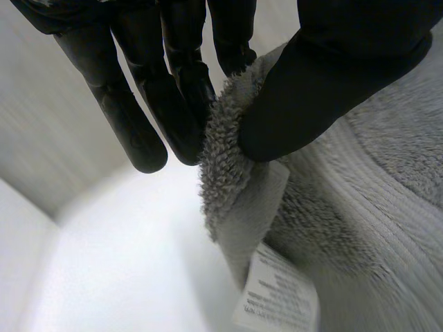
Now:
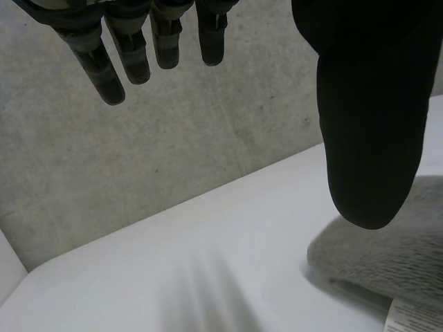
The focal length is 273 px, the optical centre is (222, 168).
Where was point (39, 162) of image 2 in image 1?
[22, 104]
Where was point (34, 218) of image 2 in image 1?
[40, 165]
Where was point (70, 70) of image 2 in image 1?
out of view
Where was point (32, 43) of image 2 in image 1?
out of view
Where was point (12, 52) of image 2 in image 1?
out of view
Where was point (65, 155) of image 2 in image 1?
[50, 90]
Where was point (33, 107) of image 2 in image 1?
out of view
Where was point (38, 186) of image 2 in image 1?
[32, 130]
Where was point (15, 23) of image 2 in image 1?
out of view
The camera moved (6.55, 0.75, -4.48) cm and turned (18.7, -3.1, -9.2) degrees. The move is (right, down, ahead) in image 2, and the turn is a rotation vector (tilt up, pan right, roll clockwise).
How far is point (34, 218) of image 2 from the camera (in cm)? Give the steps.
In image 1: (40, 165)
Lens distortion: small
With the camera's turn undone = (40, 165) rotated by (-18.7, 3.1, 9.2) degrees = (51, 226)
Shift in x = 51 − 34 = 17 px
Pixels from centre = 51 − 222 = -171 px
Depth = (focal length × move right − pixels from centre × move ahead) ÷ shift = (273 × 6.55 − (-171) × (-4.48)) ÷ 17 = (1788.15 − 766.08) ÷ 17 = 1022.07 ÷ 17 = 60.1 cm
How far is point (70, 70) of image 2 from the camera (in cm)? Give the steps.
In image 1: out of view, so can't triangulate
Estimated depth ≈ 57.9 cm
